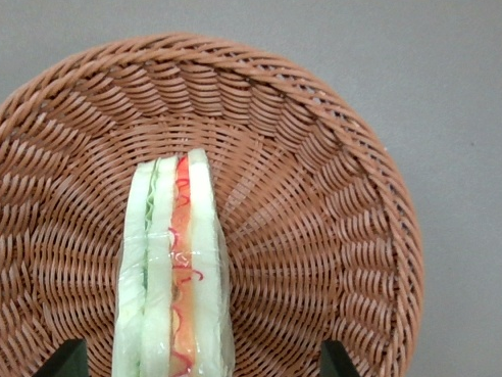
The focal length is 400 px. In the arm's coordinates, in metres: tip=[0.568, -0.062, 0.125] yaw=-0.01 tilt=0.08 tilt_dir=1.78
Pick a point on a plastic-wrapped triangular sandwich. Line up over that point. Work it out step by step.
Plastic-wrapped triangular sandwich: pixel (172, 307)
Where the gripper would land: (209, 333)
Gap right in the picture: about -0.018 m
Gap up in the picture: about 0.010 m
Picture right, in the arm's axes = (cos(yaw), sin(yaw)) = (cos(-0.01), sin(-0.01)) = (1.000, -0.010)
Picture up, in the arm's axes = (-sin(yaw), cos(yaw)) = (0.010, 1.000)
Move = gap right * picture right + gap up * picture up = -0.018 * (1.000, -0.010) + 0.010 * (0.010, 1.000) = (-0.018, 0.010) m
Goal = tip + move = (0.568, -0.062) + (-0.018, 0.010) = (0.550, -0.052) m
Distance to move = sqrt((-0.018)^2 + 0.010^2) = 0.021 m
Already lined up (within 0.02 m)? 0.021 >= 0.02, so no
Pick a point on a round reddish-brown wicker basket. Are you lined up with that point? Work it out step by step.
Round reddish-brown wicker basket: pixel (315, 152)
Where the gripper would land: (209, 333)
Gap right in the picture: about 0.060 m
Gap up in the picture: about 0.086 m
Picture right, in the arm's axes = (cos(yaw), sin(yaw)) = (cos(-0.01), sin(-0.01)) = (1.000, -0.010)
Picture up, in the arm's axes = (-sin(yaw), cos(yaw)) = (0.010, 1.000)
Move = gap right * picture right + gap up * picture up = 0.060 * (1.000, -0.010) + 0.086 * (0.010, 1.000) = (0.061, 0.085) m
Goal = tip + move = (0.568, -0.062) + (0.061, 0.085) = (0.629, 0.023) m
Distance to move = sqrt(0.061^2 + 0.085^2) = 0.105 m
Lined up (within 0.02 m)? 0.105 >= 0.02, so no
